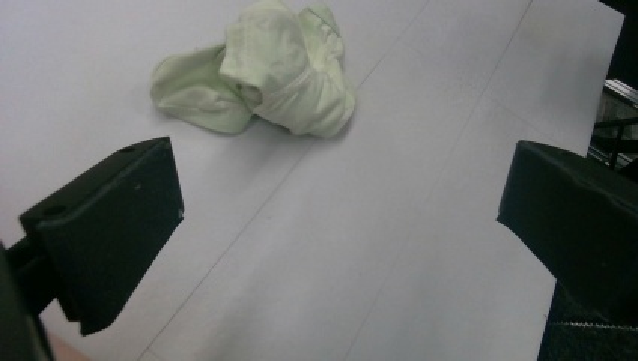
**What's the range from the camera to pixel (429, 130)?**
10.4 inches

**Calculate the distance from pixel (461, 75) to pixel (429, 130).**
3.0 inches

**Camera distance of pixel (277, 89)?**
7.3 inches

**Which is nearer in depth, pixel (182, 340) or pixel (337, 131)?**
pixel (182, 340)

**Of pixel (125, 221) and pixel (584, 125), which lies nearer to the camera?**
pixel (125, 221)

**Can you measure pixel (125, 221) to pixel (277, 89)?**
5.3 inches

